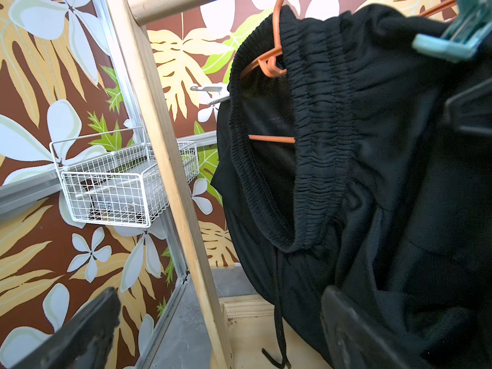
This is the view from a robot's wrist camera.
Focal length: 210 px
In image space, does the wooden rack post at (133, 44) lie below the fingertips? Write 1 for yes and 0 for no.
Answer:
0.
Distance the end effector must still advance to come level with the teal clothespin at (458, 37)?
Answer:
0.057 meters.
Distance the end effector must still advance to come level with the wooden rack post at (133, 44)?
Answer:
0.183 meters.
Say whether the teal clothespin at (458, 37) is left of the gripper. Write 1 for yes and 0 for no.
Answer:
0
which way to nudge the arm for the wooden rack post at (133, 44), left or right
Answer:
Left.
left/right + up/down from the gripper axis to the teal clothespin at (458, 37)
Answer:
Right: 0.115 meters; up: 0.102 meters.
